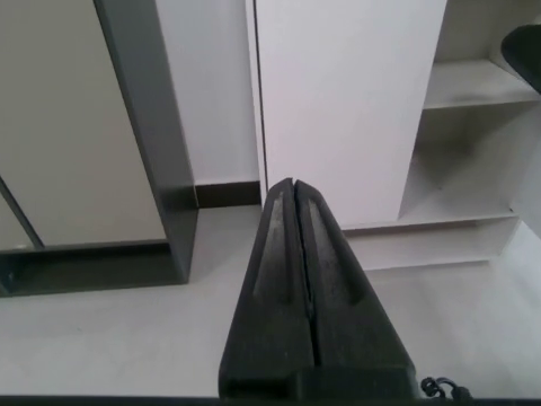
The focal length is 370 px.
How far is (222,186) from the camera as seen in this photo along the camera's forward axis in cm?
73.5

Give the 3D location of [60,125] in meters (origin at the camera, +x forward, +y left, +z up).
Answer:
(0.411, 0.238, 0.087)

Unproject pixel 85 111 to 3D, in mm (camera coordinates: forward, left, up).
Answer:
(402, 205, 101)

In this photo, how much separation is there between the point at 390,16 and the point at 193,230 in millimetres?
479

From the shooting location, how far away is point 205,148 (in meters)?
0.683

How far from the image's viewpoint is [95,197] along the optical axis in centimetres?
47.8

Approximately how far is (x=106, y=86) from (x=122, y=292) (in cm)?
35.5

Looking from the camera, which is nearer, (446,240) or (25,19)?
(25,19)

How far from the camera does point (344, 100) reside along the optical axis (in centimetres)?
41.3

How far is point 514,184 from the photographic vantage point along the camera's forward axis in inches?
20.76

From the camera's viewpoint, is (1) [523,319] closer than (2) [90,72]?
No

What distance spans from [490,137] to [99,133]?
22.40 inches

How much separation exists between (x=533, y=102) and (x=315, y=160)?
12.05 inches

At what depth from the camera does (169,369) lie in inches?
19.51

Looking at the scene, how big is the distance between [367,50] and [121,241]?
412 millimetres

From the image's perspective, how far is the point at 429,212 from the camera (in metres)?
0.551

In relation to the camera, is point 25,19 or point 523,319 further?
point 523,319

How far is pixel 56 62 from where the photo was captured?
368 millimetres

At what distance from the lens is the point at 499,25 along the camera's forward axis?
55.1 cm

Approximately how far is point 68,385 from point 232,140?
1.496ft

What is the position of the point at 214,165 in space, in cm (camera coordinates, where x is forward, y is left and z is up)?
(70.7, 10.7, 7.2)
